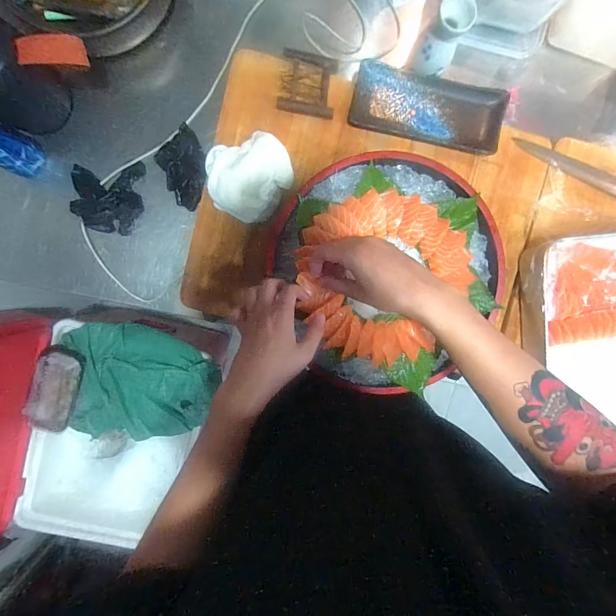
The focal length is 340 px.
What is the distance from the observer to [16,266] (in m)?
0.825

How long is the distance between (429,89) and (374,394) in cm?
43.8

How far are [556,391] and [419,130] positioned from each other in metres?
0.384

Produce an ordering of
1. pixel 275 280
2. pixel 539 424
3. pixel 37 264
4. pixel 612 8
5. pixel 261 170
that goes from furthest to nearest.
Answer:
pixel 37 264 → pixel 612 8 → pixel 261 170 → pixel 275 280 → pixel 539 424

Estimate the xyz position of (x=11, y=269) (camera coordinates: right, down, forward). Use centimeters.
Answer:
(-71.5, -9.3, 81.8)

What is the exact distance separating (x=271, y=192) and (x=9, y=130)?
36.4cm

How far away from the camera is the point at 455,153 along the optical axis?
19.99 inches

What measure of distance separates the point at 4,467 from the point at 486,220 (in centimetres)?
128.9

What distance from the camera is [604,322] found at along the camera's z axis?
0.510 m

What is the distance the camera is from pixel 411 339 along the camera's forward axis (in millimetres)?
443

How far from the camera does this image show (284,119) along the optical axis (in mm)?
490

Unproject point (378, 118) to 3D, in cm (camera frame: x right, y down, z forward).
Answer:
(10.1, -27.1, 48.5)

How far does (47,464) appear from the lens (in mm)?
1011

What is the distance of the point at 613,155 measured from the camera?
20.25 inches

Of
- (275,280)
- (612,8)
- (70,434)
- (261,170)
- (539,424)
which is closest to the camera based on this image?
(539,424)

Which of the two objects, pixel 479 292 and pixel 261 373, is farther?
pixel 479 292

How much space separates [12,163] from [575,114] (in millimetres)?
875

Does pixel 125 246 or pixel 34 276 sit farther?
pixel 34 276

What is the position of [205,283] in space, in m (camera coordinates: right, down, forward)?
(-0.153, -0.037, 0.503)

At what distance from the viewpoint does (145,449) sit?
3.741 feet

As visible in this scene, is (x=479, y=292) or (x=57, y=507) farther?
(x=57, y=507)

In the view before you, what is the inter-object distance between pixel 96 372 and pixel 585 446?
99.8 cm

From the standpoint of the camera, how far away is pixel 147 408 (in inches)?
35.51
